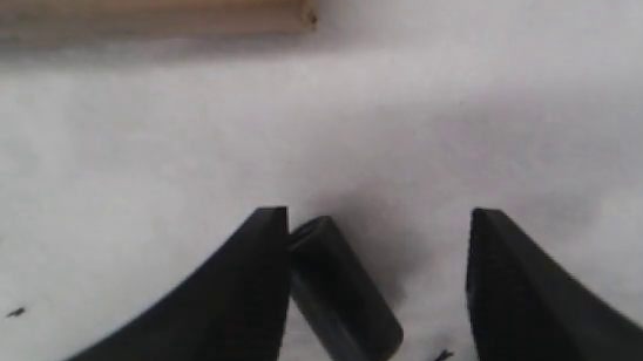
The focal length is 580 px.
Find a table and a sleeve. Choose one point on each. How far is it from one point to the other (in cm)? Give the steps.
Table: at (563, 75), depth ≈ 15.6 cm
Sleeve: at (343, 311), depth ≈ 12.7 cm
Difference across the image ≈ 7.8 cm
Depth difference = 15.6 − 12.7 = 2.9 cm
Straight-line distance = √(difference across the image² + depth difference²) = √(7.8² + 2.9²) = 8.3 cm
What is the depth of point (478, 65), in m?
0.153
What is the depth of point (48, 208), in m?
0.141
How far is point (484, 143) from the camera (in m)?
0.153
